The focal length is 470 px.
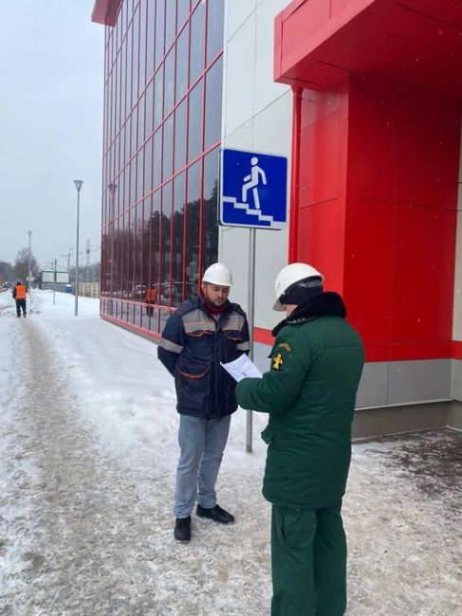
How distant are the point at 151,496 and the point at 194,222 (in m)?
7.13

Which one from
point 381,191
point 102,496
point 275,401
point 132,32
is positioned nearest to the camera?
point 275,401

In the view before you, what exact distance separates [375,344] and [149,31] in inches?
522

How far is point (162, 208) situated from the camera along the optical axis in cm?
1273

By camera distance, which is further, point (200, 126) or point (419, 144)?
point (200, 126)

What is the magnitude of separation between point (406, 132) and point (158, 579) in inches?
194

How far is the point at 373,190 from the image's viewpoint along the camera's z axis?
16.7 ft

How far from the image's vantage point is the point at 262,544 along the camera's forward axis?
10.5 ft

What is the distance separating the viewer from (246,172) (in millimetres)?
4426

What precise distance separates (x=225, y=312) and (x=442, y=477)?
2.65 m

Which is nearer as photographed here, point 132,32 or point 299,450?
point 299,450

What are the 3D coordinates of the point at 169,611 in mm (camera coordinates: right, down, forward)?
(-328, 1615, 2521)

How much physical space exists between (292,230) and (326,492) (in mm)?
3895

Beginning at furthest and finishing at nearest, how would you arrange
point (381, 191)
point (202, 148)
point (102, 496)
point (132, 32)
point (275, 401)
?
point (132, 32)
point (202, 148)
point (381, 191)
point (102, 496)
point (275, 401)

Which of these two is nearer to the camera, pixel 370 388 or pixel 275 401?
pixel 275 401

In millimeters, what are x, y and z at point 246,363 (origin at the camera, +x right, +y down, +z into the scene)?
(83, 305, 2609)

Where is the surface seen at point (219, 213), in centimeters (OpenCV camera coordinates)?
(-10, -85, 428)

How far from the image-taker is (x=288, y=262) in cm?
571

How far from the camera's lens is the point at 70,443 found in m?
5.00

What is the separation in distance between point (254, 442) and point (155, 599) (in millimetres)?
2592

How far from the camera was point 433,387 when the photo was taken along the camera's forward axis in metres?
5.62

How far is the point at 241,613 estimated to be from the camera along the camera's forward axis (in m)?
2.52

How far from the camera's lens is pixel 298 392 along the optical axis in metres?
2.13
